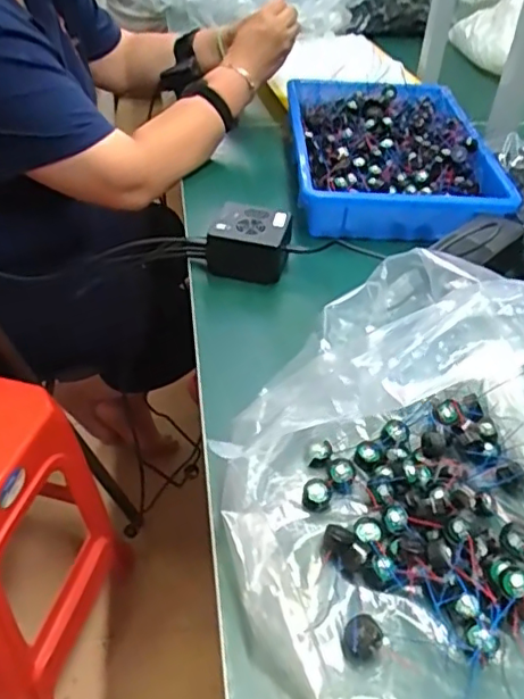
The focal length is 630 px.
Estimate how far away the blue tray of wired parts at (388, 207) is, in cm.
86.4
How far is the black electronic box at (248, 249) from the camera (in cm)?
69.0
